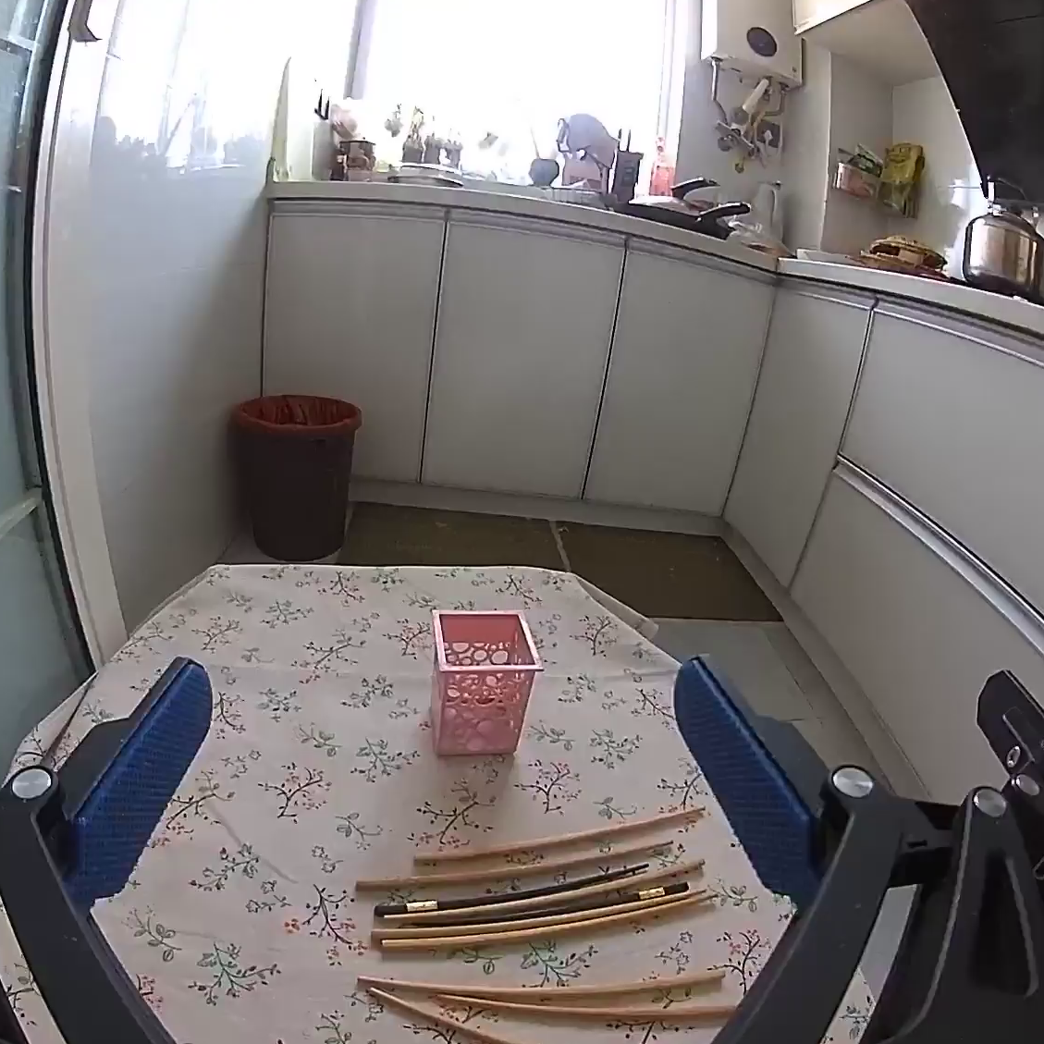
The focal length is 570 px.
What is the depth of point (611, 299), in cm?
120.1
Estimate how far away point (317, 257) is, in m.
1.17
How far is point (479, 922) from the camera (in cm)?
30.4
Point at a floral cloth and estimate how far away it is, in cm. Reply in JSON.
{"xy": [315, 782], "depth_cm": 40.3}
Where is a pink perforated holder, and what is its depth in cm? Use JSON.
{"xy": [485, 674], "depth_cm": 40.8}
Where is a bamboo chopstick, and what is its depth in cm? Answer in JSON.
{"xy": [690, 812], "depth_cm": 39.3}
